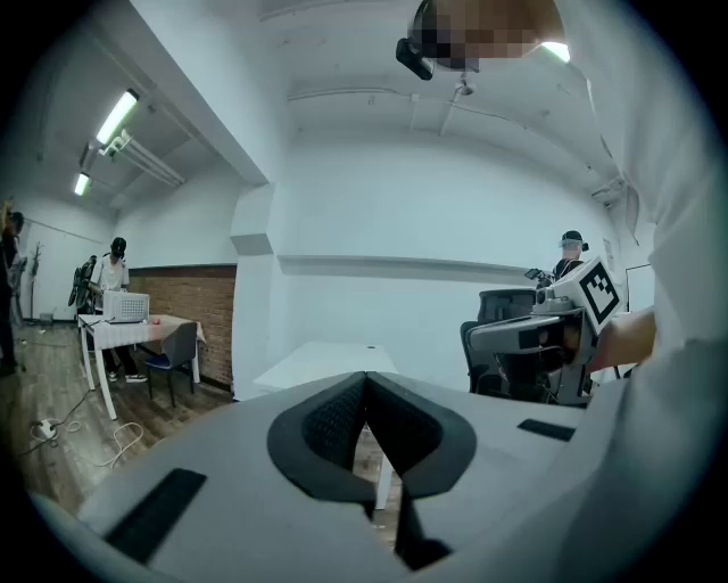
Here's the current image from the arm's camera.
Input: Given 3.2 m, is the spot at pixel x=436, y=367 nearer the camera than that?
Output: Yep
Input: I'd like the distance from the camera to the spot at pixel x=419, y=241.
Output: About 1.42 m
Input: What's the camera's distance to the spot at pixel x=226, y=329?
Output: About 1.59 m
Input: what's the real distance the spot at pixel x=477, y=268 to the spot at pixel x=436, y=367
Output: About 1.04 m
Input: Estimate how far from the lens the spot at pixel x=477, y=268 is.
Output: About 1.51 m
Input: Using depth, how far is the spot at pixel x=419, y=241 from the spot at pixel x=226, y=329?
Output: About 2.17 m
